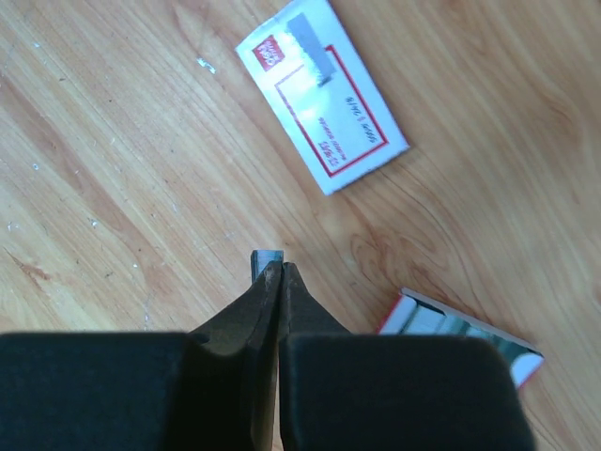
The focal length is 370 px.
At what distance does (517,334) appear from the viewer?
16.9 cm

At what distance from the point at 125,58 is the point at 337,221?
0.119 metres

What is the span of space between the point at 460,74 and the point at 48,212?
0.206 metres

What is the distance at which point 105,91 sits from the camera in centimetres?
16.5

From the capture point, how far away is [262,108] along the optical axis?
15.7 centimetres

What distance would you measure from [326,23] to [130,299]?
165 mm

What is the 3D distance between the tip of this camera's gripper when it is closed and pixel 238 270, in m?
0.040

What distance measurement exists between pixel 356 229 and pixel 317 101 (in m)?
0.059

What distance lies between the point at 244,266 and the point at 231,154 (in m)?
0.054

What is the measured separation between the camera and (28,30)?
163mm

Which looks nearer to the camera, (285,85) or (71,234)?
(285,85)

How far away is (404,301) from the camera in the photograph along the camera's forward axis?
16.2 cm

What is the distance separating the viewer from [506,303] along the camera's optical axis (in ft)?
0.543

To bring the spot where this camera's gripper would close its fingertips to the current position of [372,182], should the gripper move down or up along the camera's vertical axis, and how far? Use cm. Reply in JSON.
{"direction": "up", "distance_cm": 3.7}

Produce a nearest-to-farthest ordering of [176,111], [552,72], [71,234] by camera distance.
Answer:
[552,72] → [176,111] → [71,234]

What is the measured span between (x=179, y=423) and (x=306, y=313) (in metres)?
0.058

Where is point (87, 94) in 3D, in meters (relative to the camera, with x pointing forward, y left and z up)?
(0.167, 0.097, 0.059)

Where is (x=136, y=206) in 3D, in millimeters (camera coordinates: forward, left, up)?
(180, 79, 8)

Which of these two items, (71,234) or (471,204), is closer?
(471,204)

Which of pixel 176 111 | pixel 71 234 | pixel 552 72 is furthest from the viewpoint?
pixel 71 234

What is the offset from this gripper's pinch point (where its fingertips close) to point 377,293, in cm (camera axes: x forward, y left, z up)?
(2.5, -4.5, -1.4)

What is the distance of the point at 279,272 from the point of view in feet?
0.425

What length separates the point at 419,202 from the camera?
159mm

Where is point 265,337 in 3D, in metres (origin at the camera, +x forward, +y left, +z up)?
(0.078, 0.007, -0.024)

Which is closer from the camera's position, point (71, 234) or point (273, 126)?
point (273, 126)

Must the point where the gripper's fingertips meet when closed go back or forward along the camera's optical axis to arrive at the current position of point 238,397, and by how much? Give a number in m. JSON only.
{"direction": "back", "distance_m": 0.095}

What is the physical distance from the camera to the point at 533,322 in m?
0.166
